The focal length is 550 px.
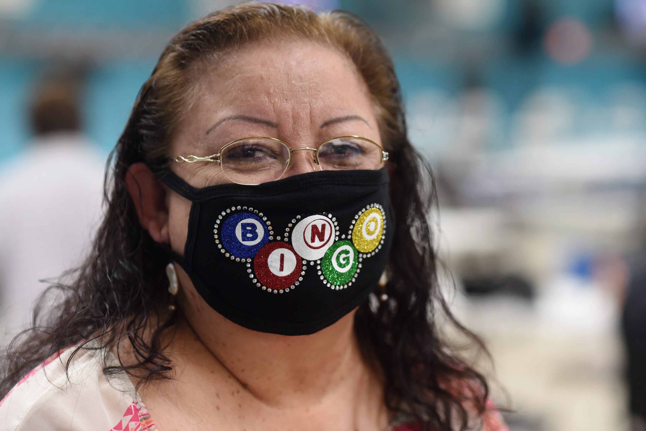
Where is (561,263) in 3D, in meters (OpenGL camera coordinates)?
(2.15, -0.44, -5.01)

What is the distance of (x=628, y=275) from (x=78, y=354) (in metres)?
2.59

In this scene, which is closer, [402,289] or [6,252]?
[402,289]

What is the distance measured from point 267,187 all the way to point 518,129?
8.32m

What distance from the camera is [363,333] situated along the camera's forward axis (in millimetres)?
1441

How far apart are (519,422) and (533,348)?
4.31ft

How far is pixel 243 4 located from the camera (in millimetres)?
1239

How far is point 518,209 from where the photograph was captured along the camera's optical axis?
607 centimetres

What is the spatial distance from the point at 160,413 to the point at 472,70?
7.67m

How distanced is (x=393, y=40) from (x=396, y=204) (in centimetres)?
611

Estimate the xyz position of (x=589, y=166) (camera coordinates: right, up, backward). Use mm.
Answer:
(3320, 616, -6902)

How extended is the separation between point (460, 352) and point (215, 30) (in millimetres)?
1089

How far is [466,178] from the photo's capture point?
622cm

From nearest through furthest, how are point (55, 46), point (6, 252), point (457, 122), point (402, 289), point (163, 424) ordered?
point (163, 424) → point (402, 289) → point (6, 252) → point (55, 46) → point (457, 122)

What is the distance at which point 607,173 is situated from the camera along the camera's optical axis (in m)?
6.68

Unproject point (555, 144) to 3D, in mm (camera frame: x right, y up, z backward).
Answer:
(3202, 975, -7641)

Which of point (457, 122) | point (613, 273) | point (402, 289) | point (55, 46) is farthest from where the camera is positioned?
point (457, 122)

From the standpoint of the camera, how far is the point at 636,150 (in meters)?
7.27

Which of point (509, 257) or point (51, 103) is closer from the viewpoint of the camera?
point (51, 103)

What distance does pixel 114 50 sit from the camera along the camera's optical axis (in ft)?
19.2

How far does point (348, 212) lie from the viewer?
1.13 metres

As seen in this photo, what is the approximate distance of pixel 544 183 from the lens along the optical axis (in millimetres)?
6461

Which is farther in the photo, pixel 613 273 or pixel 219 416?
pixel 613 273
